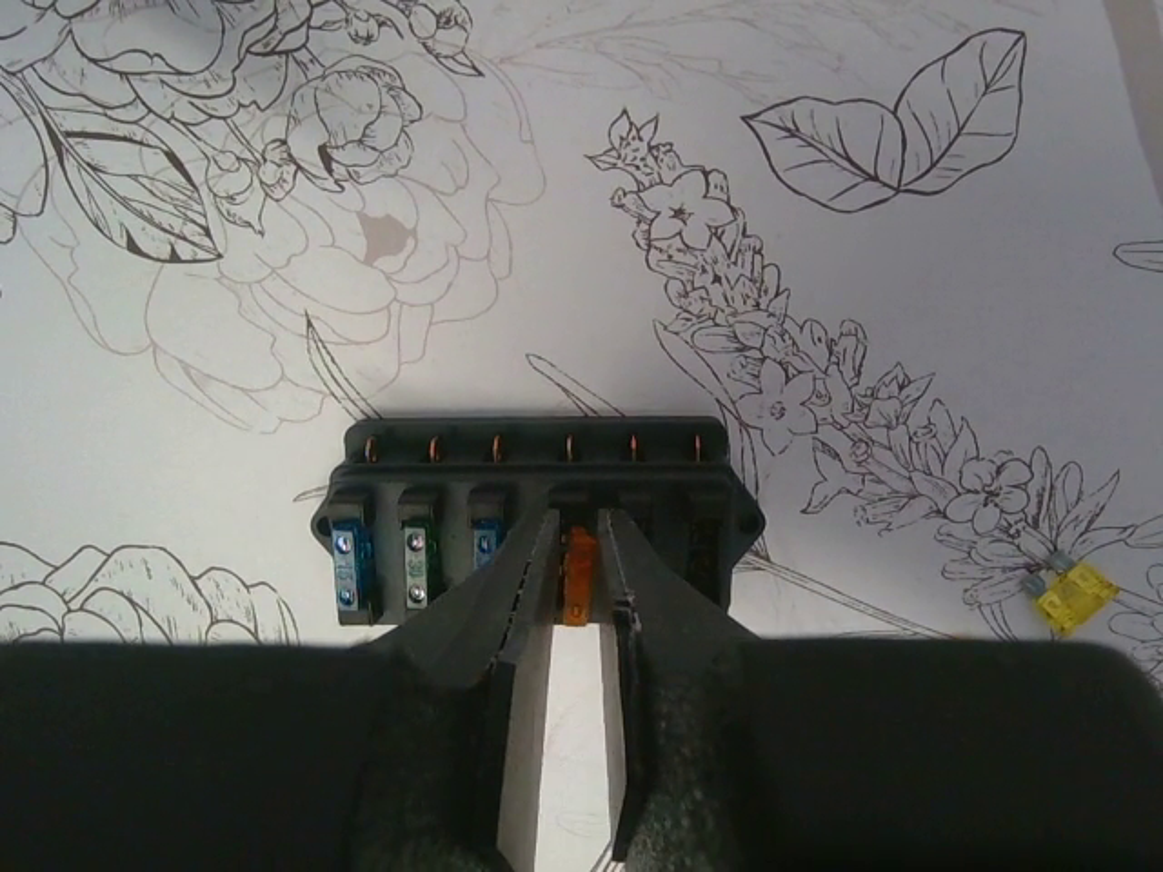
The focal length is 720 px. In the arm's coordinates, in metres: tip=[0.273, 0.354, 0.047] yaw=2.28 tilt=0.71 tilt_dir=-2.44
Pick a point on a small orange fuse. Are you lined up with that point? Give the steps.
Small orange fuse: pixel (584, 545)
Going straight down, the gripper lands at: (560, 520)
Offset right in the image ≈ 0.005 m
Offset up in the image ≈ -0.005 m
Image right, in the arm's axes = (cos(yaw), sin(yaw)) = (cos(2.28), sin(2.28)) = (-0.651, 0.759)
Image up, in the arm's axes = (-sin(yaw), cos(yaw)) = (-0.759, -0.651)
Move = offset right × image right + offset up × image up = 0.005 × (-0.651, 0.759) + (-0.005) × (-0.759, -0.651) = (0.001, 0.007) m
Target = tip + move = (0.273, 0.354) + (0.001, 0.007) = (0.274, 0.361) m
Distance to move = √(0.001² + 0.007²) = 0.007 m
Lined up (within 0.02 m)? 0.007 < 0.02, so yes
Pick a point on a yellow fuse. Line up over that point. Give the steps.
Yellow fuse: pixel (1080, 591)
Going straight down, the gripper lands at: (560, 520)
Offset right in the image ≈ 0.138 m
Offset up in the image ≈ -0.029 m
Image right, in the arm's axes = (cos(yaw), sin(yaw)) = (cos(2.28), sin(2.28)) = (-0.651, 0.759)
Image up, in the arm's axes = (-sin(yaw), cos(yaw)) = (-0.759, -0.651)
Move = offset right × image right + offset up × image up = 0.138 × (-0.651, 0.759) + (-0.029) × (-0.759, -0.651) = (-0.068, 0.124) m
Target = tip + move = (0.273, 0.354) + (-0.068, 0.124) = (0.205, 0.478) m
Distance to move = √((-0.068)² + 0.124²) = 0.141 m
Already lined up (within 0.02 m)? 0.141 ≥ 0.02, so no
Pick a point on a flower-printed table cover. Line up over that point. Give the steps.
Flower-printed table cover: pixel (849, 227)
Going straight down, the gripper lands at: (560, 520)
Offset right in the image ≈ 0.070 m
Offset up in the image ≈ 0.064 m
Image right, in the arm's axes = (cos(yaw), sin(yaw)) = (cos(2.28), sin(2.28)) = (-0.651, 0.759)
Image up, in the arm's axes = (-sin(yaw), cos(yaw)) = (-0.759, -0.651)
Move = offset right × image right + offset up × image up = 0.070 × (-0.651, 0.759) + 0.064 × (-0.759, -0.651) = (-0.094, 0.011) m
Target = tip + move = (0.273, 0.354) + (-0.094, 0.011) = (0.179, 0.365) m
Distance to move = √((-0.094)² + 0.011²) = 0.095 m
Already lined up (within 0.02 m)? 0.095 ≥ 0.02, so no
